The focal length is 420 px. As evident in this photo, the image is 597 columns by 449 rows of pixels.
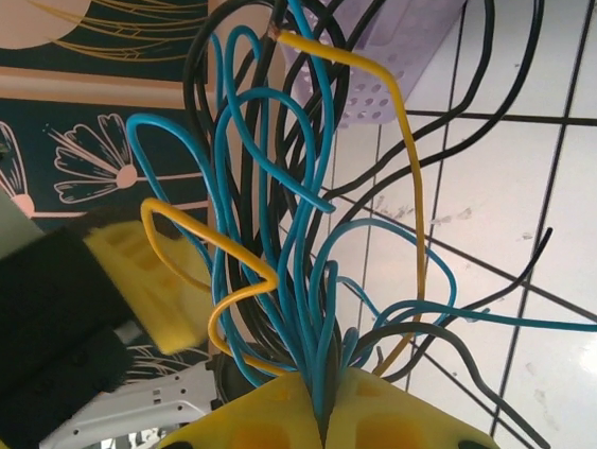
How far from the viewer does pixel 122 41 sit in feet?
2.175

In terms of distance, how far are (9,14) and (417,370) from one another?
70.9 cm

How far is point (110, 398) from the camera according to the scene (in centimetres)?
46.9

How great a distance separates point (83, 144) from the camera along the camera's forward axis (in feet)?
2.234

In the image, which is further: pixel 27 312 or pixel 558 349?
pixel 558 349

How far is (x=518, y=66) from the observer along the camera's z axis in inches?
10.19

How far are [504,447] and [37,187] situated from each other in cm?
71.6

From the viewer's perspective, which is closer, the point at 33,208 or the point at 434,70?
the point at 434,70

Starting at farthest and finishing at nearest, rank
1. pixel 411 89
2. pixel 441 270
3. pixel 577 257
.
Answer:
pixel 411 89 → pixel 441 270 → pixel 577 257

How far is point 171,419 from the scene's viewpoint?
1.537 ft

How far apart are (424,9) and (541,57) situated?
0.089 m

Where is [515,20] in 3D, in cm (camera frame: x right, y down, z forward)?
(13.6, -12.7, 26.0)

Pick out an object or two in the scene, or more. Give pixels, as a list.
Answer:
- cables (294, 226)

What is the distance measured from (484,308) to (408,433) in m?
0.251

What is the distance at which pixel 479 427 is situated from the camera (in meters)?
0.297

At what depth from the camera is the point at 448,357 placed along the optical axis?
0.328 metres

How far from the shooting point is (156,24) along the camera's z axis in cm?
67.2

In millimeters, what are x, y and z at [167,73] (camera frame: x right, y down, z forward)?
(-213, -244, 694)
